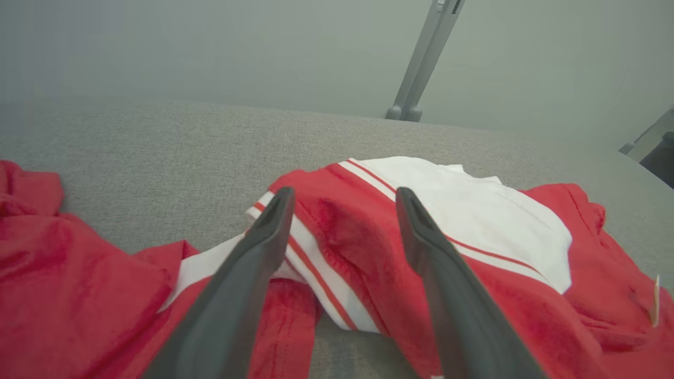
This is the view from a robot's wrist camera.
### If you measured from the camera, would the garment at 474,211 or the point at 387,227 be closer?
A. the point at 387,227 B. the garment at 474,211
A

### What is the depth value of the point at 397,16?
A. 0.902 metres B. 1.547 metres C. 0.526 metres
C

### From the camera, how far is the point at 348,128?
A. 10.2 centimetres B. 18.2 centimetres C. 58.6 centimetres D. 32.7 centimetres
D

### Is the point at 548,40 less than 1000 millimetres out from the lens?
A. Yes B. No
A

